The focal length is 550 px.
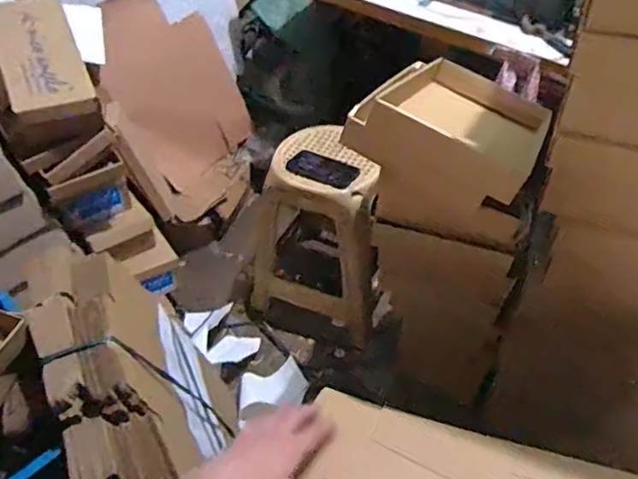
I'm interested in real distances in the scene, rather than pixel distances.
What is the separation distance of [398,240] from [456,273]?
16.2 cm

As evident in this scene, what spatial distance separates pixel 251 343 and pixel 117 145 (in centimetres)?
57.5

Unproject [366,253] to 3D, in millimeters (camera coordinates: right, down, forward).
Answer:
(120, 36, 1378)

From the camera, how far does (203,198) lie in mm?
1645

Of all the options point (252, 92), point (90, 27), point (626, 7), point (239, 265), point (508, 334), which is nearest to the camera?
point (626, 7)

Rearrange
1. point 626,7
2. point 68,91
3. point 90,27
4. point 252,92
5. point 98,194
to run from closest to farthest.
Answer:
point 626,7, point 68,91, point 98,194, point 90,27, point 252,92

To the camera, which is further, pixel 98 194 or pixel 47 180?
pixel 98 194

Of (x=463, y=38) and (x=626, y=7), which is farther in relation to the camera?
(x=463, y=38)

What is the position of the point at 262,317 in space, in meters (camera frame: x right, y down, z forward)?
(-0.151, 0.208, 1.452)

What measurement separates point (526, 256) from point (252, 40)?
1.268m

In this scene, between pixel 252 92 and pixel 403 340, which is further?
pixel 252 92

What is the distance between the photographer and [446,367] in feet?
4.237

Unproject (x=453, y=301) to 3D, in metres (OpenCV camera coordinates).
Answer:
(0.319, 0.147, 1.294)

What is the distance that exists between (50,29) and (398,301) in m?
0.979

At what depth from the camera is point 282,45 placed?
176.8 centimetres

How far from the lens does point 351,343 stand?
1384 mm

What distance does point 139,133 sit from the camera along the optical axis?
160.7 centimetres

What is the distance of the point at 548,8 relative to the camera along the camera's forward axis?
1.097m

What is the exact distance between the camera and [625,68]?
645mm

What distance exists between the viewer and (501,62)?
1108 millimetres

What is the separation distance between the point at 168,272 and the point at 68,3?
0.711 metres

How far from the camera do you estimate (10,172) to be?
3.566 ft

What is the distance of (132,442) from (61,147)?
2.399ft
